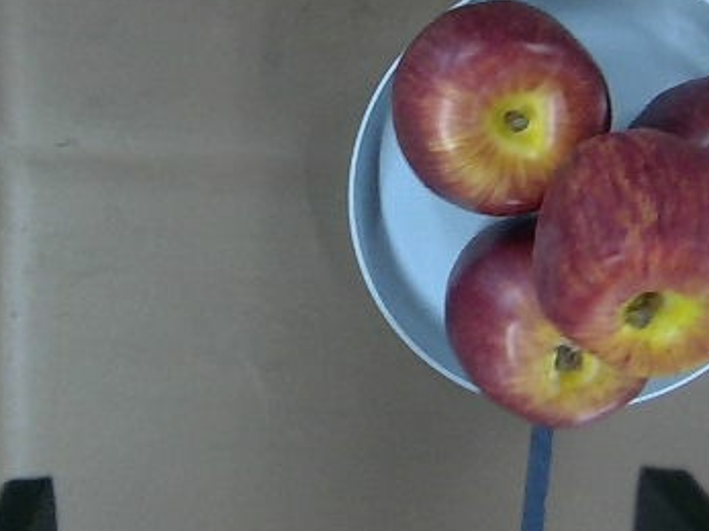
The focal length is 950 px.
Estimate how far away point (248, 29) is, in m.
0.39
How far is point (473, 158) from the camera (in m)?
0.32
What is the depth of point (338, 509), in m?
0.42
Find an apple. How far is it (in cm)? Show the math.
Position in the image: (499, 90)
Opposite edges: (423, 180), (562, 25)
Size in the image = √((562 - 423)² + (180 - 25)²) = 208 px
Real size ≈ 7.1 cm
Depth = focal length × real size / size in the image = 950 × 7.1 / 208 = 32.4 cm
